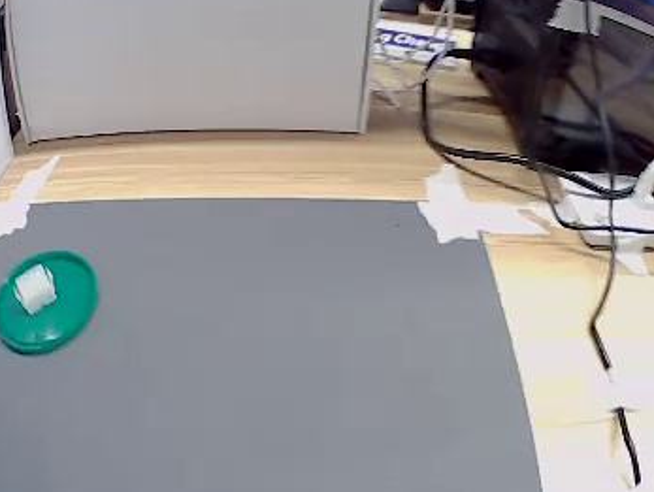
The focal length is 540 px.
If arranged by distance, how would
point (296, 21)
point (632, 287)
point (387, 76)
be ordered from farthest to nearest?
point (387, 76) → point (296, 21) → point (632, 287)

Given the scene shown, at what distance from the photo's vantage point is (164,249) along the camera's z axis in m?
0.344

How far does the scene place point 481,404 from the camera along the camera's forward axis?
26.5 cm

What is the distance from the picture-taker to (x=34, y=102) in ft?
1.358

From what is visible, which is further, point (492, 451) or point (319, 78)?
point (319, 78)

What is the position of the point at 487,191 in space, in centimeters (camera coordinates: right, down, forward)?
(12.5, -4.3, 40.4)

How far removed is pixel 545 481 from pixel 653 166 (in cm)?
28.1

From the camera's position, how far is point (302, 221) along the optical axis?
0.368 meters

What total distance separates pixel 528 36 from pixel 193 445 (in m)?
0.402

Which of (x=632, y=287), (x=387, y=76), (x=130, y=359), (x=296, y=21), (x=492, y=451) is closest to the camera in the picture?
(x=492, y=451)

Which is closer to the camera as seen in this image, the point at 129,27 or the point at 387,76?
the point at 129,27

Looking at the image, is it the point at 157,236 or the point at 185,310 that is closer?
the point at 185,310

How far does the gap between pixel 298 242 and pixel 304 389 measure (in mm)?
112

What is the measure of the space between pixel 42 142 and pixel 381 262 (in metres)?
0.361

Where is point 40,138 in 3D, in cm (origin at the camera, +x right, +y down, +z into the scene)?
(-28.8, -11.1, 44.7)

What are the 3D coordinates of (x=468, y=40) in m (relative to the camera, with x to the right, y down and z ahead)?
(0.189, -0.278, 0.643)

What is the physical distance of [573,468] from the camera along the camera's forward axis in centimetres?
23.1

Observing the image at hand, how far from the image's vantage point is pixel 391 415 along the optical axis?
0.855 feet

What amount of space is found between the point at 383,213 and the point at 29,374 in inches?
10.47

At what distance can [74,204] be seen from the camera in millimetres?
378

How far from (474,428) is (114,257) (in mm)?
251

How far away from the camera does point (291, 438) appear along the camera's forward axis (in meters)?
0.249

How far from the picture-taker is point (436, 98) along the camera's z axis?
515 millimetres
